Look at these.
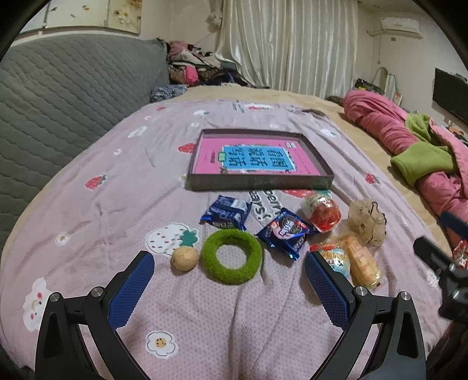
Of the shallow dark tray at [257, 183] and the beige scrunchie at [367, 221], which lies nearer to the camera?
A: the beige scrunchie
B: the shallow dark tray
A
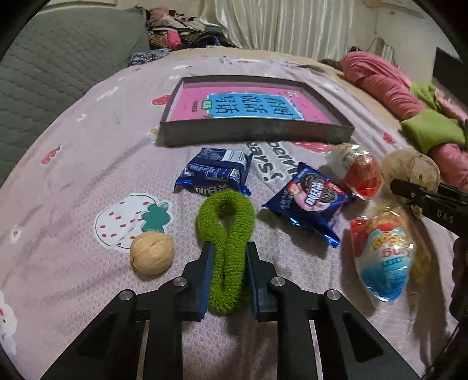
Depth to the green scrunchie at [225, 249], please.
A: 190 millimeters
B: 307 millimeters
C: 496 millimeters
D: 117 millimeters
D
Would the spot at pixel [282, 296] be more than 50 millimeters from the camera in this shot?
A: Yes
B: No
A
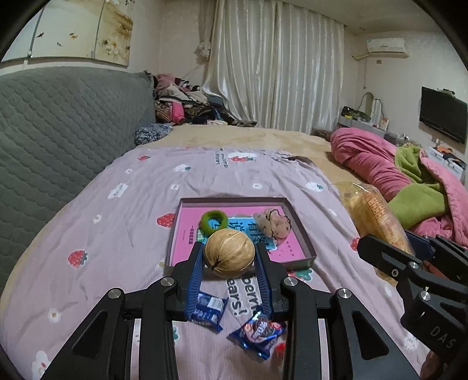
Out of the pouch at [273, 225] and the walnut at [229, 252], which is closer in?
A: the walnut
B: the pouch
A
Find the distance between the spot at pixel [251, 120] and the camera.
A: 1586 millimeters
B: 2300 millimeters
B
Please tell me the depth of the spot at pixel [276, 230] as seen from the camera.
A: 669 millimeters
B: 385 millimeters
B
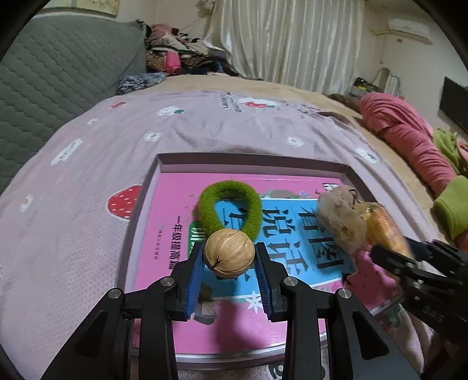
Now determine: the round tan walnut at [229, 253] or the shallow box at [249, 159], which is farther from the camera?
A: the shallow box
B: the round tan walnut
A
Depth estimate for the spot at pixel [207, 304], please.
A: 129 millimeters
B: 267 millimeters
A
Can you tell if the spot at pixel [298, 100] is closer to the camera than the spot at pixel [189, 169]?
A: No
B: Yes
A
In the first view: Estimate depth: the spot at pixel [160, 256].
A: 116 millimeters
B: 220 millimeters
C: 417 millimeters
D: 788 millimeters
B
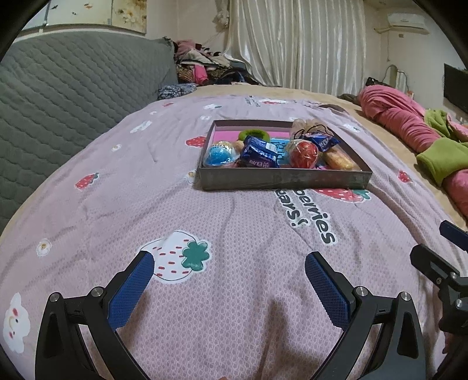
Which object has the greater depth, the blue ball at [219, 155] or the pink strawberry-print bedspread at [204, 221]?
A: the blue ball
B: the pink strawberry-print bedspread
A
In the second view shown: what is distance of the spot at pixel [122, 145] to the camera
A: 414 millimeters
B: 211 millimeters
B
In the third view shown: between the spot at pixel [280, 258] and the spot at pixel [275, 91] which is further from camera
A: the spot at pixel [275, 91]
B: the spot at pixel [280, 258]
A
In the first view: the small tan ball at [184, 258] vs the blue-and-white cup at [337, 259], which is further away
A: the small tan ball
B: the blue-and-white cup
A
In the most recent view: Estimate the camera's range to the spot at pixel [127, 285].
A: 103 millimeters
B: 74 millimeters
B
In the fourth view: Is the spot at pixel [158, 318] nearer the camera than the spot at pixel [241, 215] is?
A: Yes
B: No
A
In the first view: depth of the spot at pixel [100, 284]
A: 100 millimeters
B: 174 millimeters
B
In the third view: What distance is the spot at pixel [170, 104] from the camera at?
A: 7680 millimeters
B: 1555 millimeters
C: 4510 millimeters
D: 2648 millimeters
B
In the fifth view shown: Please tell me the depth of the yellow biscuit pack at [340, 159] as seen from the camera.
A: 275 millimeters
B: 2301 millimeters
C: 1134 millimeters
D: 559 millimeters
A
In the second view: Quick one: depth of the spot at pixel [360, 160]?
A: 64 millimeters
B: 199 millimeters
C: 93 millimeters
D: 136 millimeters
D
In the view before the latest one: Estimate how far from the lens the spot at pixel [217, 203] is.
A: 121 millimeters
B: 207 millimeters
B
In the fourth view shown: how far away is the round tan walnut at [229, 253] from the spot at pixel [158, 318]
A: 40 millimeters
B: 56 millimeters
B
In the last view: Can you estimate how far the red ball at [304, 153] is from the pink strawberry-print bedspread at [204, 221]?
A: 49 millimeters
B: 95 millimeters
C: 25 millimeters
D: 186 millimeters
D
